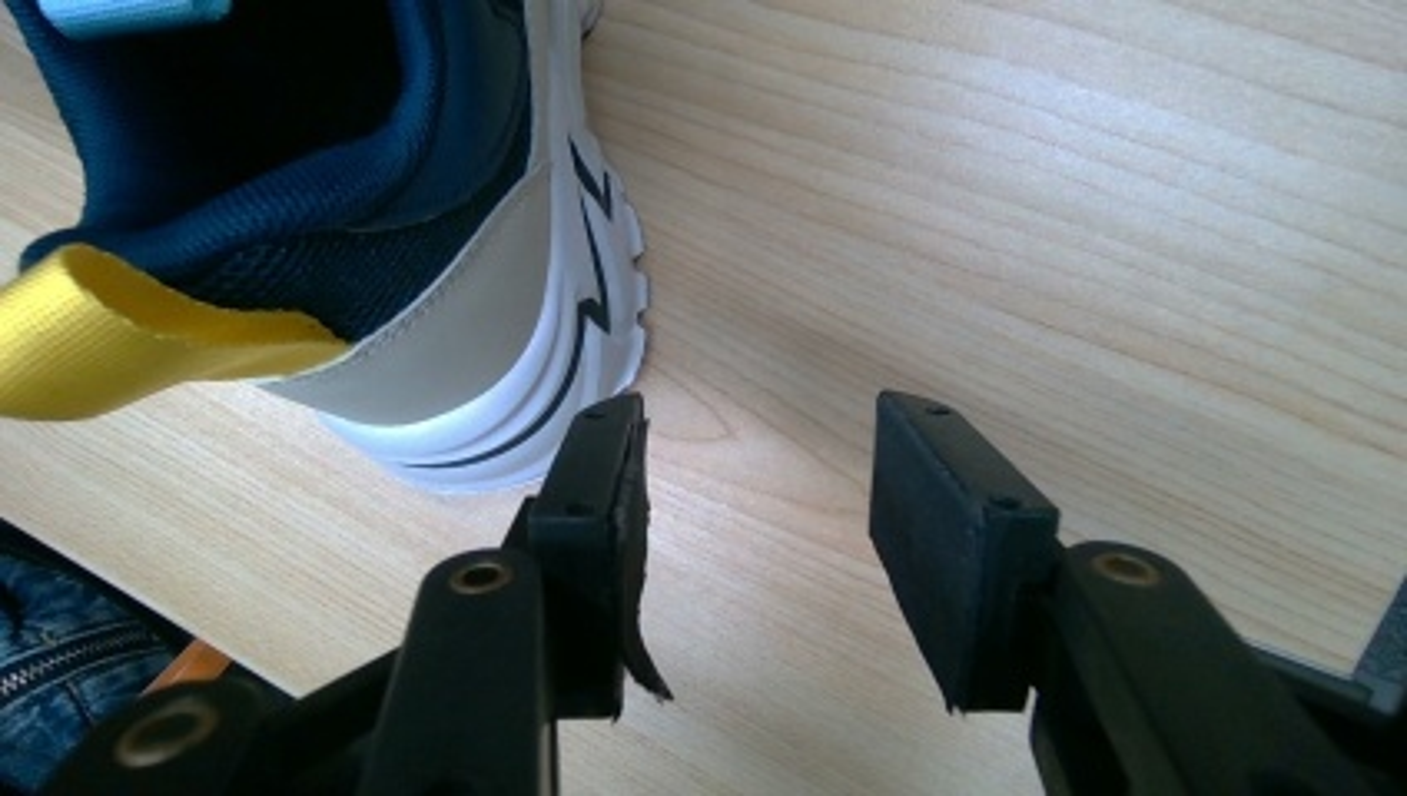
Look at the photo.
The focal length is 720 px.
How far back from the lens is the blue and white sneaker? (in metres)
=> Approx. 0.100 metres
